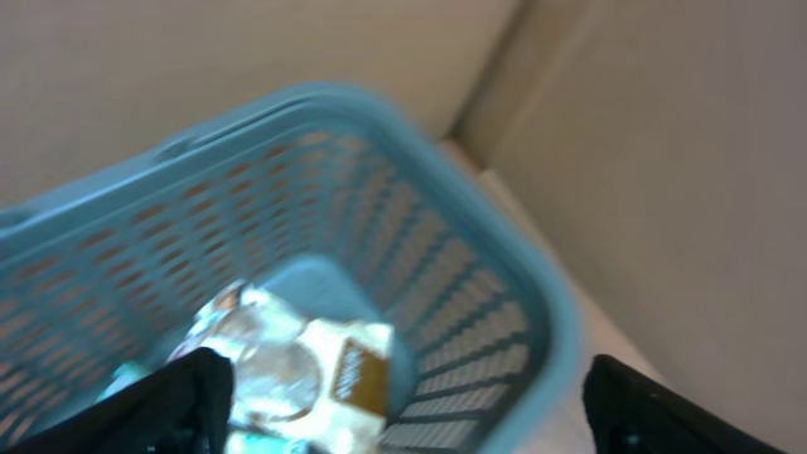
What lateral offset separates the grey slotted basket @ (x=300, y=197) from the gripper's fingertips (cm)? Answer in a sentence. -> Centering the tool tip on the grey slotted basket calls for a sideways translation of 10.6 cm left.
Along the approach direction, how far is the grey slotted basket past the fingertips (cm)? Answer in a sentence. -> The forward distance from the fingertips along the gripper's pointing direction to the grey slotted basket is 31.5 cm.
